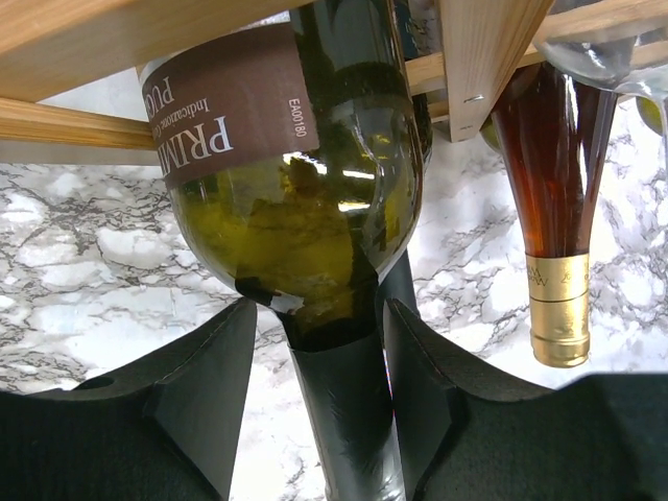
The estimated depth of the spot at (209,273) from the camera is 262 millimetres.
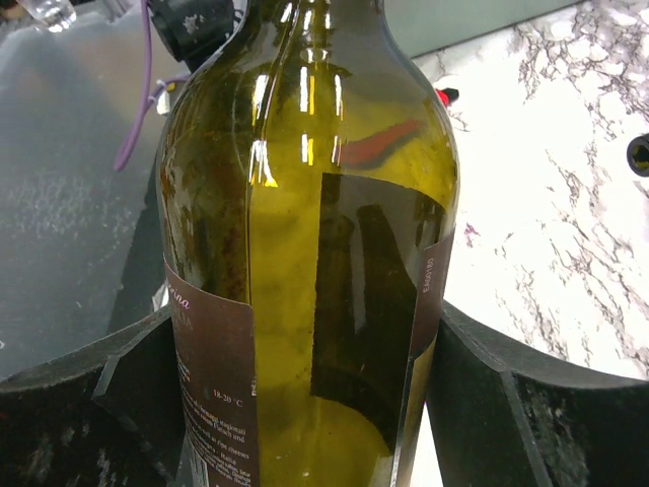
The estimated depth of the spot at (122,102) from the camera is 582 millimetres.
